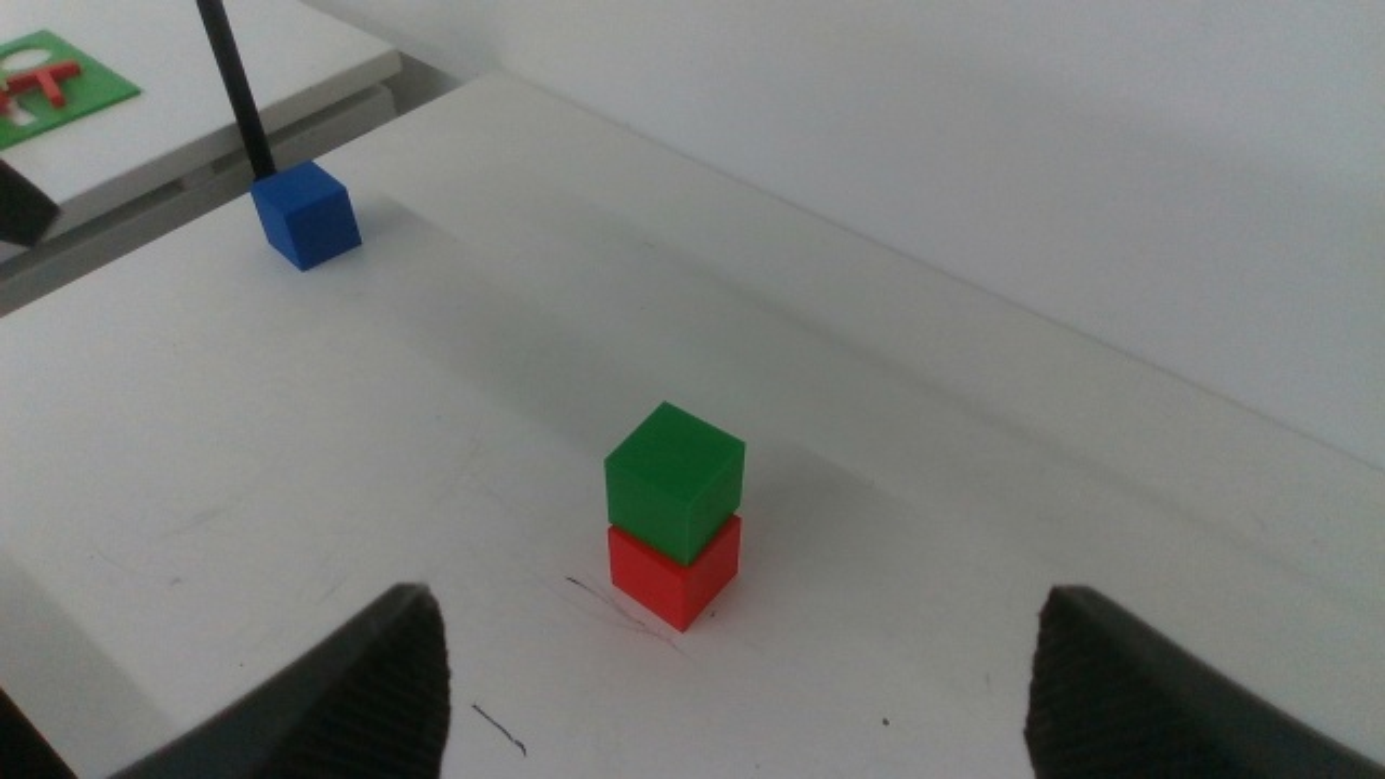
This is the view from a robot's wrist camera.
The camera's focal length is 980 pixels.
Question: If the items were numbered upward starting from the bottom of the picture, which of the thin dark rod at x=252, y=130 or the red cube at x=671, y=587 gets the larger number?
Options: the red cube | the thin dark rod
Answer: the thin dark rod

Question: For someone facing the camera, would it be right to tell them the blue cube at x=299, y=195 is on their left compared to the red cube at x=671, y=587?
Options: yes | no
Answer: no

Question: Which border of the image, right or left, is farther from the blue cube at x=299, y=195?
Options: left | right
Answer: right

Question: If a robot told to pick up whichever of the thin dark rod at x=252, y=130 or the red cube at x=671, y=587 is on the left grabbed the wrong one, which did it grab?
Options: the thin dark rod | the red cube
Answer: the red cube

Question: Suppose a calibration error shifted a marker from the green card at x=94, y=89 to the green cube at x=676, y=468. In which direction is the shift, left or right?
Options: right | left
Answer: right

